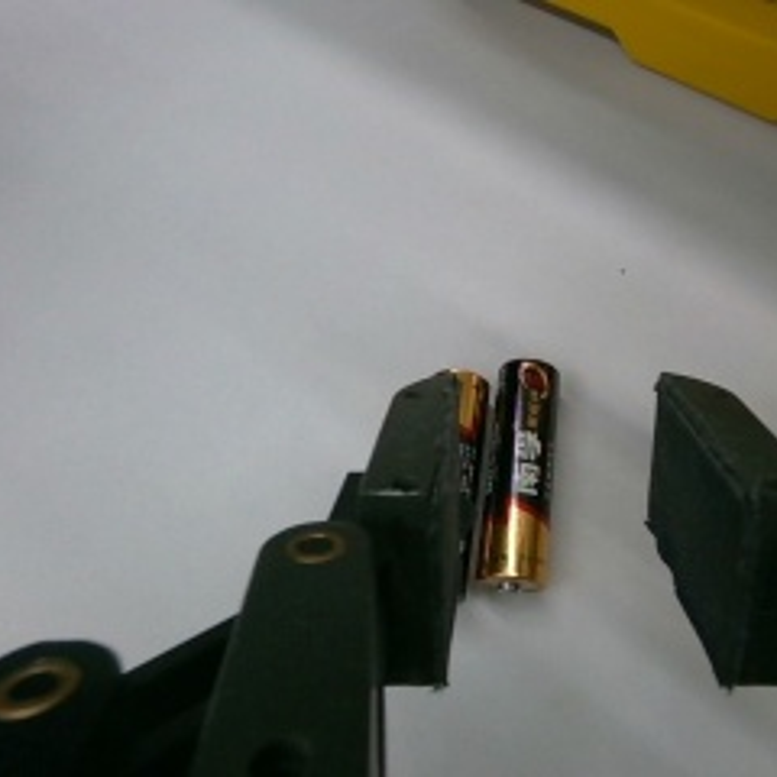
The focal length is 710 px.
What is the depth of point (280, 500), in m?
0.157
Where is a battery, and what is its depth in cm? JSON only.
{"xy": [516, 526], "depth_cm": 14.0}
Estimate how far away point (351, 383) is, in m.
0.170
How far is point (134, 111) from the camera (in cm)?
22.4
